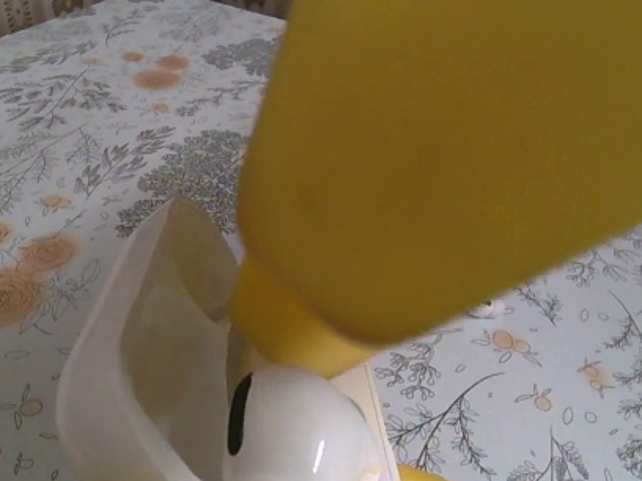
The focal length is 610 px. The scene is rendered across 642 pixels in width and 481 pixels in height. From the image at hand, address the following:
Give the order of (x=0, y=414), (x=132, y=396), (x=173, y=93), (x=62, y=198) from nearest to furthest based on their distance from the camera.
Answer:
(x=132, y=396) < (x=0, y=414) < (x=62, y=198) < (x=173, y=93)

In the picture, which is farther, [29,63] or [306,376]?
[29,63]

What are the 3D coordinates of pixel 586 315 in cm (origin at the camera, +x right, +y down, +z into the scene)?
(15.1, 4.3, 35.4)

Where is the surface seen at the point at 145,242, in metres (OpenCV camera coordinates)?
(-0.024, 0.000, 0.084)

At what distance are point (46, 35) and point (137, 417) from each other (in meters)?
0.630

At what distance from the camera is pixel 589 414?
0.972ft

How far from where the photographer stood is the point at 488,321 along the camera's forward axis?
339 millimetres

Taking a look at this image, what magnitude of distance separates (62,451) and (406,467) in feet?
0.688

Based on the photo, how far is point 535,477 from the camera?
0.264m

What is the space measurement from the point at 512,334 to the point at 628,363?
6.1cm

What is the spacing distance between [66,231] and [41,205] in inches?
1.31

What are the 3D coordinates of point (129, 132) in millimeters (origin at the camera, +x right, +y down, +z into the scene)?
(-144, -81, 460)

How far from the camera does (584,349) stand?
1.087 ft

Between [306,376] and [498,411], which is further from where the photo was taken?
[498,411]

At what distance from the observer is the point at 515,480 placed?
26.2cm

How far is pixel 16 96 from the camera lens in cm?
48.5

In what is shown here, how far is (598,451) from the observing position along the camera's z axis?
0.279 m

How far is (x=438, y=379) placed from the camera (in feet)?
0.991

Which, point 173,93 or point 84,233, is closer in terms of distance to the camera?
point 84,233

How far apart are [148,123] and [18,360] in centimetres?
24.5

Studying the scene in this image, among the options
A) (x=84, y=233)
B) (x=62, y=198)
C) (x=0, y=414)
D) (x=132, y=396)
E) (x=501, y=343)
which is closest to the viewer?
(x=132, y=396)

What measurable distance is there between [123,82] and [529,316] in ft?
1.250

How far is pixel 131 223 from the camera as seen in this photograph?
0.371m
